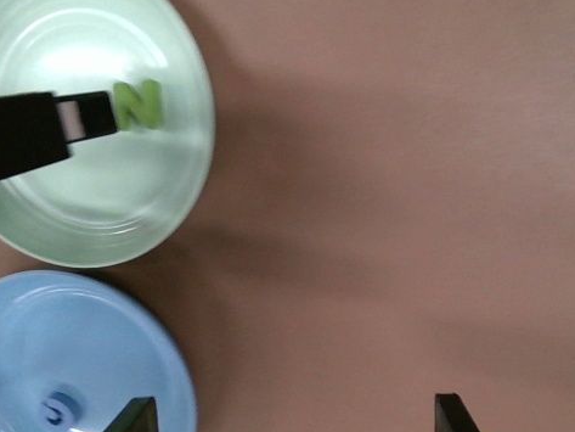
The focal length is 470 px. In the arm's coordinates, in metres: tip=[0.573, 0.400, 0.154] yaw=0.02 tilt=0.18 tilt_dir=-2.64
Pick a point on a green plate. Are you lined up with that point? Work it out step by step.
Green plate: at (56, 18)
Where the gripper would land: (347, 274)
Gap right in the image ~ -0.182 m
Gap up in the image ~ 0.166 m
Image right, in the arm's axes = (cos(yaw), sin(yaw)) = (cos(0.02), sin(0.02)) = (1.000, 0.020)
Image up, in the arm's axes = (-sin(yaw), cos(yaw)) = (-0.020, 1.000)
Move = gap right * image right + gap up * image up = -0.182 * (1.000, 0.020) + 0.166 * (-0.020, 1.000) = (-0.185, 0.162) m
Target = tip + move = (0.573, 0.400) + (-0.185, 0.162) = (0.388, 0.562) m
Length of the move = sqrt((-0.185)**2 + 0.162**2) = 0.246 m
Lined up (within 0.02 m)? 0.246 >= 0.02, so no
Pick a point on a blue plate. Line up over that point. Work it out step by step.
Blue plate: at (62, 344)
Where the gripper would land: (347, 274)
Gap right in the image ~ -0.217 m
Gap up in the image ~ -0.063 m
Image right, in the arm's axes = (cos(yaw), sin(yaw)) = (cos(0.02), sin(0.02)) = (1.000, 0.020)
Image up, in the arm's axes = (-sin(yaw), cos(yaw)) = (-0.020, 1.000)
Move = gap right * image right + gap up * image up = -0.217 * (1.000, 0.020) + (-0.063) * (-0.020, 1.000) = (-0.216, -0.067) m
Target = tip + move = (0.573, 0.400) + (-0.216, -0.067) = (0.357, 0.333) m
Length of the move = sqrt((-0.216)**2 + (-0.067)**2) = 0.226 m
Lined up before moving (within 0.02 m)? 0.226 >= 0.02, so no
